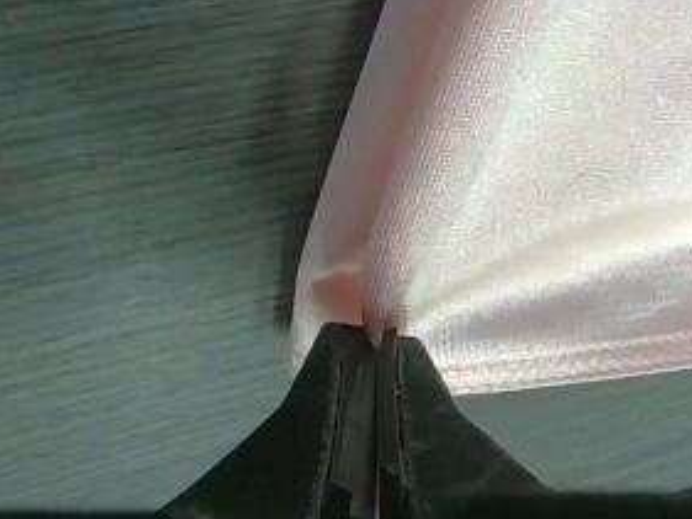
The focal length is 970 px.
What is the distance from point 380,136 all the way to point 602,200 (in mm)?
50

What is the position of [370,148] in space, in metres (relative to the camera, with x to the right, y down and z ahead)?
(0.004, -0.016, 0.141)

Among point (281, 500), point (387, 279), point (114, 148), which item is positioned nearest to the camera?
point (281, 500)

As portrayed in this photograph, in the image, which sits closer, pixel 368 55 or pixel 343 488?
pixel 343 488

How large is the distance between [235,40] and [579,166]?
6.4cm

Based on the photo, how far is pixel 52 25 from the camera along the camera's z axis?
0.115 m

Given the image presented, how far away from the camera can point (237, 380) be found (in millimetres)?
179

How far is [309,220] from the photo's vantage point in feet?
0.508

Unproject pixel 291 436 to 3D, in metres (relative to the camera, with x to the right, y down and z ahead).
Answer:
(-0.005, 0.018, 0.099)

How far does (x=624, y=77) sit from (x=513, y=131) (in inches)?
0.82

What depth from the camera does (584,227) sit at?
0.562 feet

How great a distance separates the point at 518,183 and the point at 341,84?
0.036m

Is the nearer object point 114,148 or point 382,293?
point 114,148

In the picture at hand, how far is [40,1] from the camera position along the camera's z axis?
11.2cm

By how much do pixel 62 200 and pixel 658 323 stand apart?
0.126m

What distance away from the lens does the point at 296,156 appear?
0.144m

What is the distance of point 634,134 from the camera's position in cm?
15.9

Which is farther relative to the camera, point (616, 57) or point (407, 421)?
point (616, 57)

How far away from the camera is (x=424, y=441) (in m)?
0.095

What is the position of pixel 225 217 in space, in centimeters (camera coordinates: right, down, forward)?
(-1.8, -0.6, 14.8)

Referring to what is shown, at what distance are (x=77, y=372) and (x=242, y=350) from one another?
2.8 cm

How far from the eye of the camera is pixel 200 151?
0.137 m

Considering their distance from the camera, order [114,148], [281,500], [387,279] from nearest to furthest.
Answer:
[281,500] → [114,148] → [387,279]
